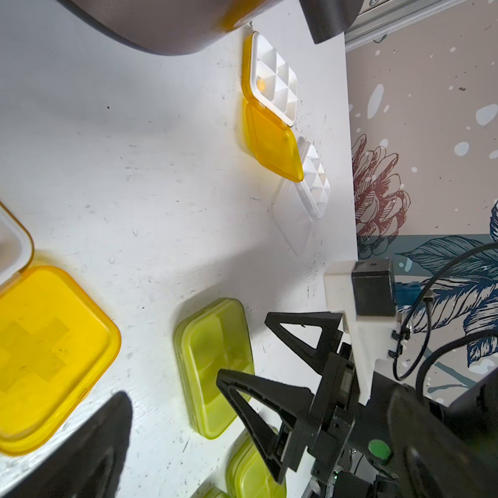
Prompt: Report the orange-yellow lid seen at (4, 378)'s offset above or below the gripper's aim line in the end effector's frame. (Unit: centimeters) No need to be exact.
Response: 3 cm down.

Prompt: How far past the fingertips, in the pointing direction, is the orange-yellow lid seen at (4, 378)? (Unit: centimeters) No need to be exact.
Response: 3 cm.

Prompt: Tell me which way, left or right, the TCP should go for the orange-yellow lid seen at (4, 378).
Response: Left.

